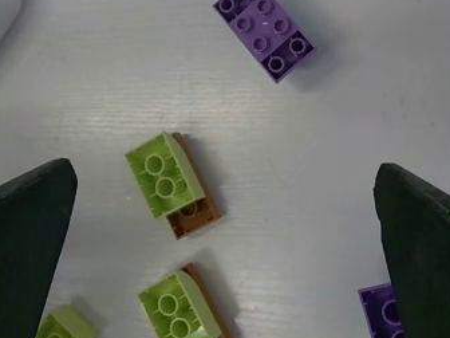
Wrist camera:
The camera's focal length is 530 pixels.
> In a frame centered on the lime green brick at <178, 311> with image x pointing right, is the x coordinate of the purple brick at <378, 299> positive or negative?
Positive.
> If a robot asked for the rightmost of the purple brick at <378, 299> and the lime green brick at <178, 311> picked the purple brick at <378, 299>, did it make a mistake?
No.
